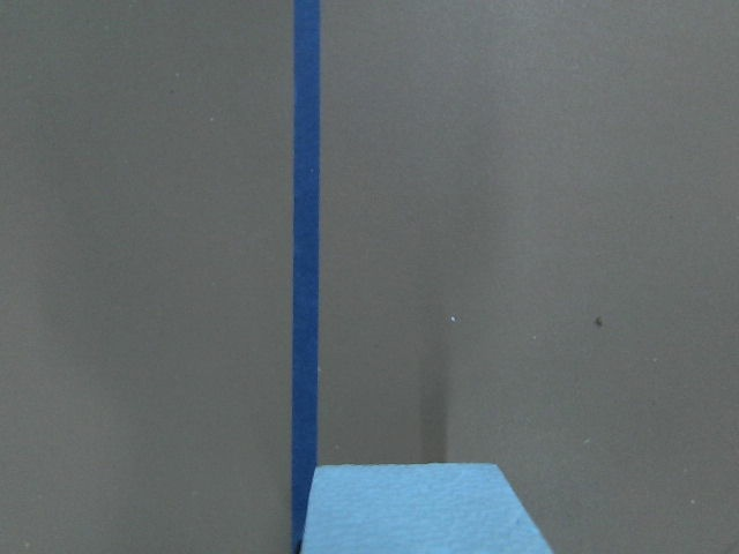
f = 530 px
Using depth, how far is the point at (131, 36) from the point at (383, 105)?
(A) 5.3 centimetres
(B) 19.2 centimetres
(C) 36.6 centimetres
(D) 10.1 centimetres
(D)

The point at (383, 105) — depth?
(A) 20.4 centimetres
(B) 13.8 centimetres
(A)

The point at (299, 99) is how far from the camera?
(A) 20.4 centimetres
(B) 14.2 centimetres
(A)

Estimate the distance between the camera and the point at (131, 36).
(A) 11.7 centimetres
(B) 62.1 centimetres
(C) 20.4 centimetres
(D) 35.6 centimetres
(C)

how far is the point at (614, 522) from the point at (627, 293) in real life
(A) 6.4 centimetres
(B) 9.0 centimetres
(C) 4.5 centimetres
(B)

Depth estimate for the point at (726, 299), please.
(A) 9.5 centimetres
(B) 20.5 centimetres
(B)

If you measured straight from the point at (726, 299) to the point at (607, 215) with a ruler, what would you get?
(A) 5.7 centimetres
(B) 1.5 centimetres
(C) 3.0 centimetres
(A)

